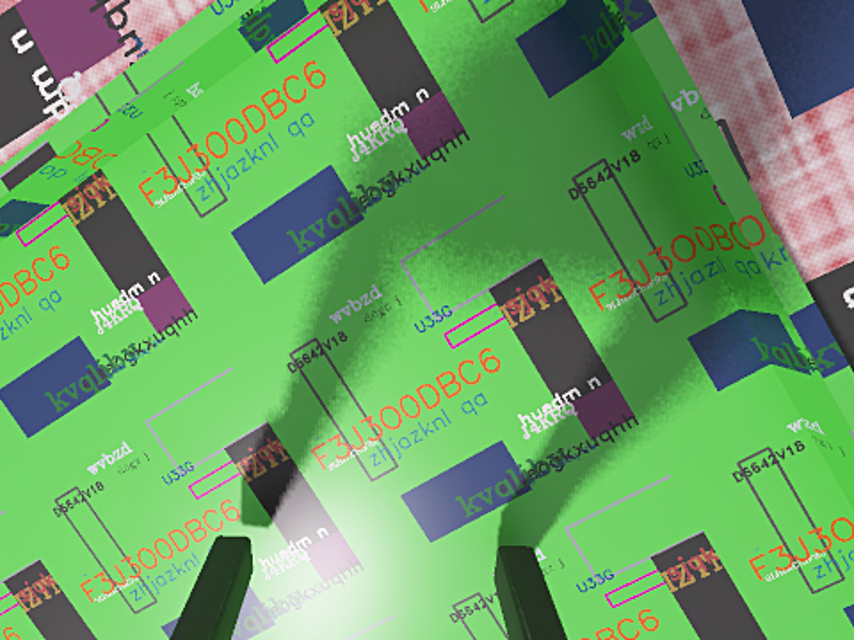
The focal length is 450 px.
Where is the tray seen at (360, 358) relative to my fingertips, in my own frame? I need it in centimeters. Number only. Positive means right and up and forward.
[-0.4, 5.0, 1.9]

